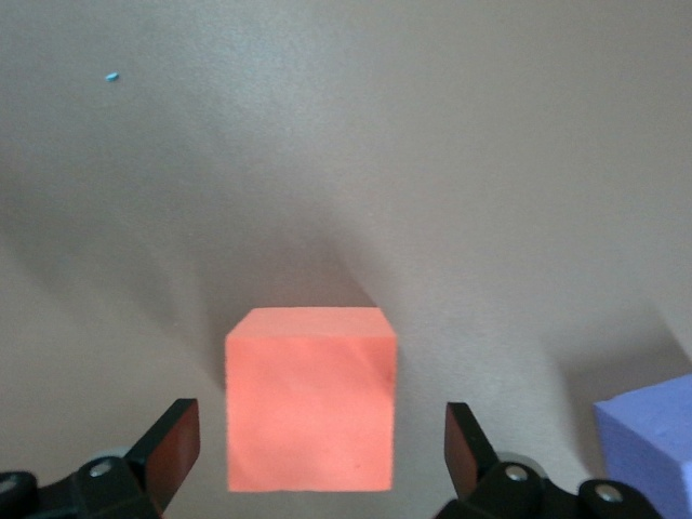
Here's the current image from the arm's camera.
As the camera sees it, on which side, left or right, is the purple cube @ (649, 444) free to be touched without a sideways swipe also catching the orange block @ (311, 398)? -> Right
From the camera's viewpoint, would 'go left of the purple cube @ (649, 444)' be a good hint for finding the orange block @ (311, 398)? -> Yes
